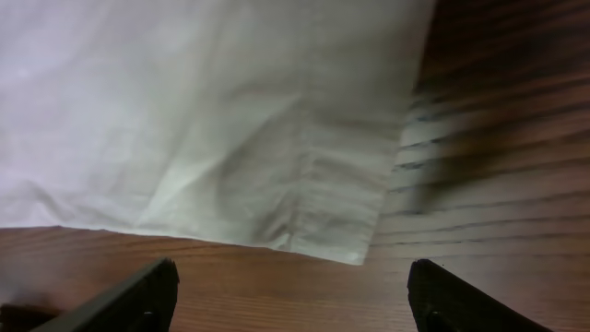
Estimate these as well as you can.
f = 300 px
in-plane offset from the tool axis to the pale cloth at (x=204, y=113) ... Left by 3.0cm; up by 4.4cm
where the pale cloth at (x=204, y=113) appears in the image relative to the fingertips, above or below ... Above
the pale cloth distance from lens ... 10.2cm
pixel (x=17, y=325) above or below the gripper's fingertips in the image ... Below
